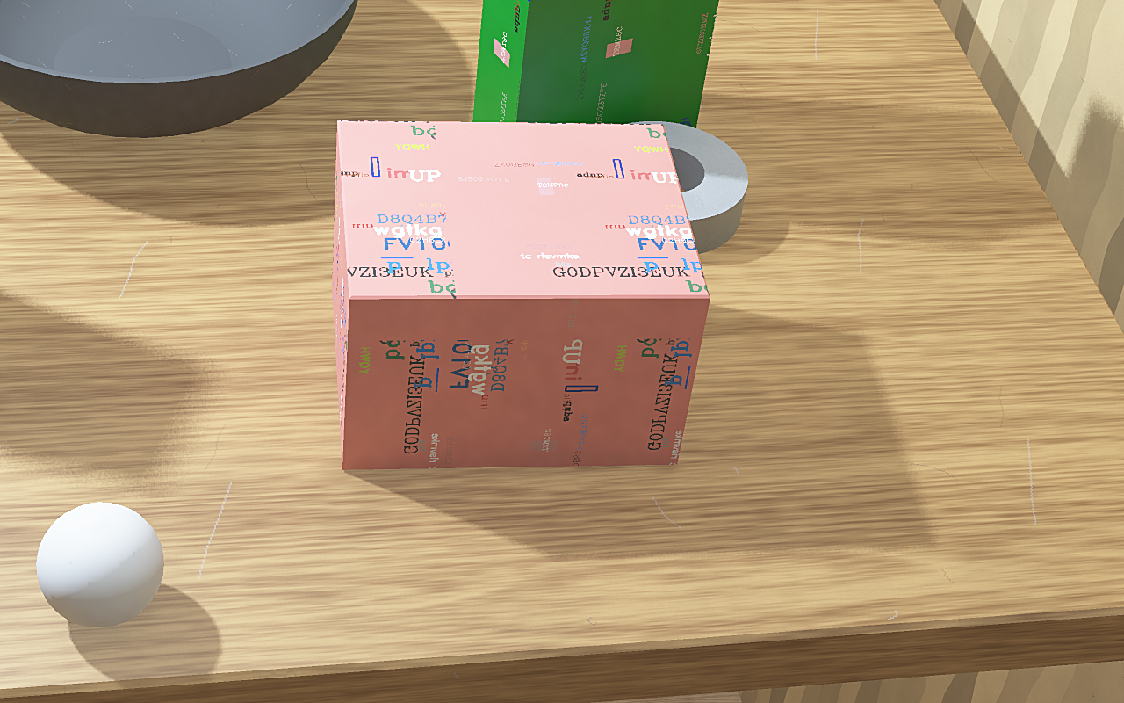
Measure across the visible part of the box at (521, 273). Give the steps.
Physical size ≈ 12.6 cm
Edges: (521, 123), (521, 467)
Size in pixels = 467 - 123 = 344 px
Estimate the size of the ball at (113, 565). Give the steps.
Physical size ≈ 3.9 cm
Edges: (36, 565), (163, 565)
Size in pixels = 163 - 36 = 127 px
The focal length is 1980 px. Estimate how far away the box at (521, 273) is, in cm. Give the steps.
Distance = focal length × physical size / size in pixels = 1980 × 12.6 / 344 = 72.5 cm
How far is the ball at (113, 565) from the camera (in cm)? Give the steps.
Distance = focal length × physical size / size in pixels = 1980 × 3.9 / 127 = 60.8 cm
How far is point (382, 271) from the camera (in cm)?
66.1
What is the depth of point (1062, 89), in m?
0.943
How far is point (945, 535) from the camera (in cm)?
71.1
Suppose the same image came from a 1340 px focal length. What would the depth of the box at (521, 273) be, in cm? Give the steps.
Distance = focal length × physical size / size in pixels = 1340 × 12.6 / 344 = 49.1 cm
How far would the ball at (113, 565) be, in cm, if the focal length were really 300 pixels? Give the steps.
Distance = focal length × physical size / size in pixels = 300 × 3.9 / 127 = 9.2 cm
